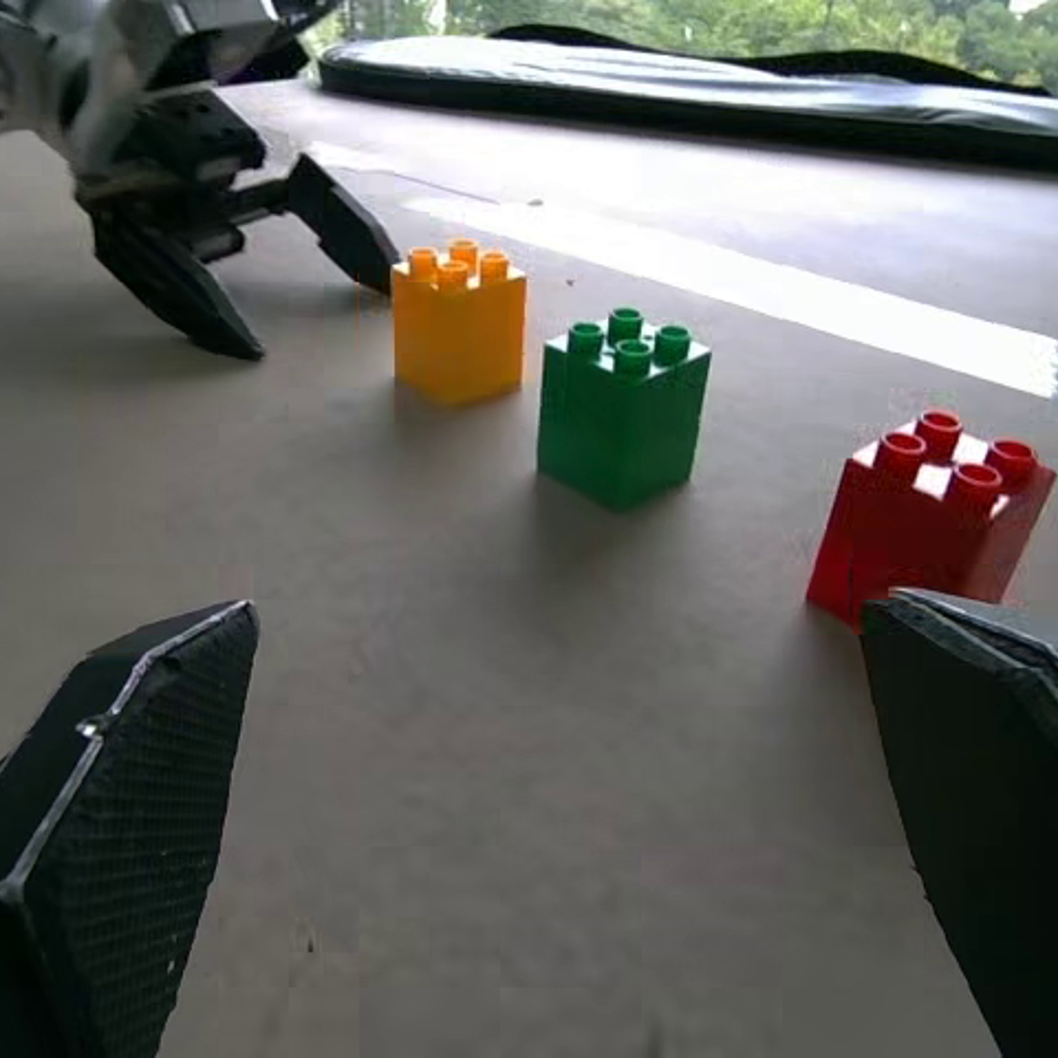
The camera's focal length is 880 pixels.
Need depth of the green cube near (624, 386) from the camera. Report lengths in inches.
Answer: I'd say 8.3 in.
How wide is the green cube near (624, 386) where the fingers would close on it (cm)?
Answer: I'd put it at 4.2 cm.
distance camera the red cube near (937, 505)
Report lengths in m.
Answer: Close to 0.167 m.
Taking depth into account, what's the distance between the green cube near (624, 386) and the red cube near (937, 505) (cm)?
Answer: Straight line: 7.6 cm.
